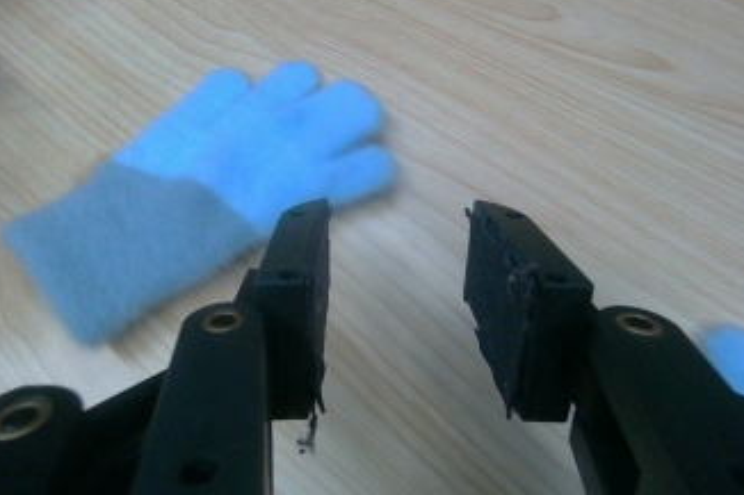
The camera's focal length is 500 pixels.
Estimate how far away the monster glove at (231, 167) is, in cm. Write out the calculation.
Actual size: about 12.7 cm
Edges: (32, 275), (369, 93)
Apparent size = sqrt((369 - 32)^2 + (275 - 93)^2) = 383 px
Depth = focal length * actual size / apparent size = 500 * 12.7 / 383 = 16.6 cm
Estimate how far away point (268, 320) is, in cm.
7.3
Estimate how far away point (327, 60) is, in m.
0.210
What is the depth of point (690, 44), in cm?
20.3
